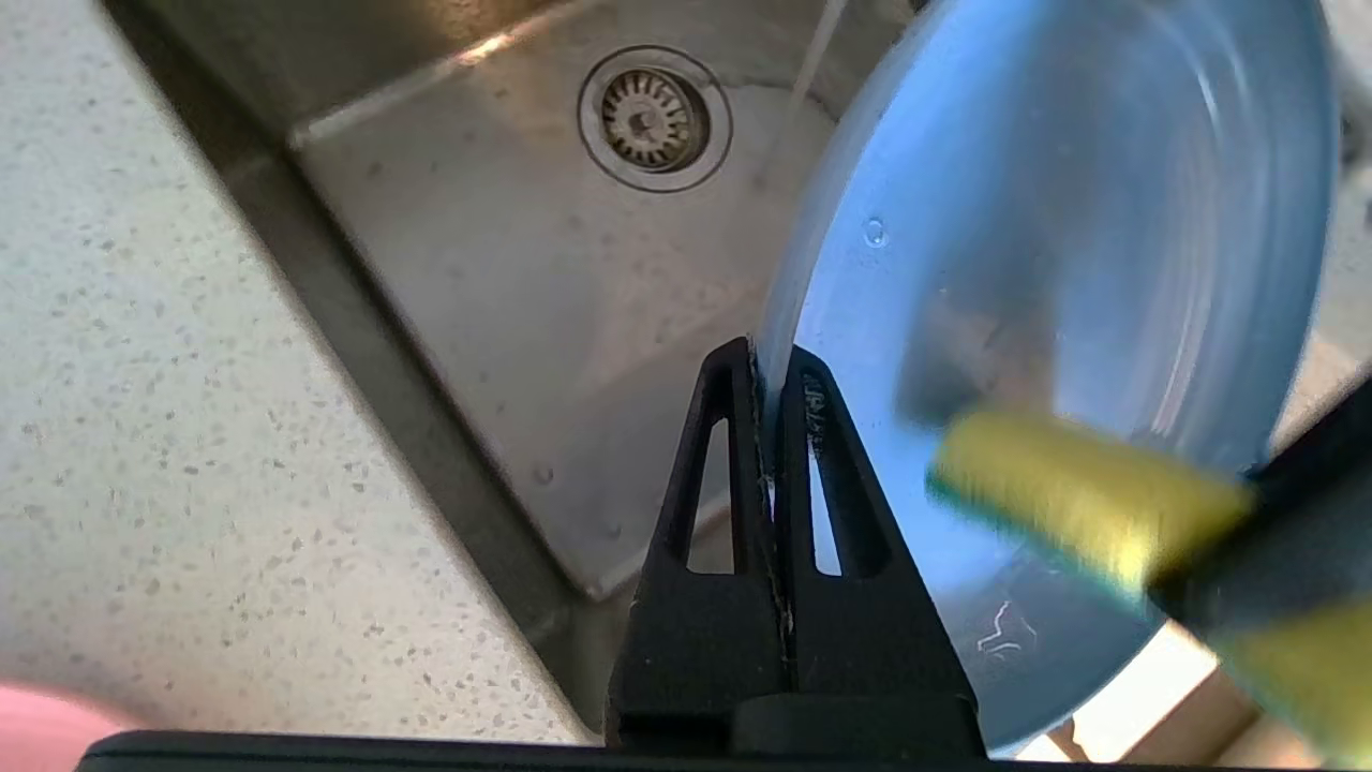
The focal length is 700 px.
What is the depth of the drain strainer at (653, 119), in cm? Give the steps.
Real size: about 11.8 cm
Edge pixels: (580, 119), (731, 119)
Apparent size = 731 - 580 = 151 px
Distance = focal length * real size / apparent size = 700 * 11.8 / 151 = 54.7 cm
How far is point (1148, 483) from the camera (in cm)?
13.8
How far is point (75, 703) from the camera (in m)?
0.209
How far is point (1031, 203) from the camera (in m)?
0.185
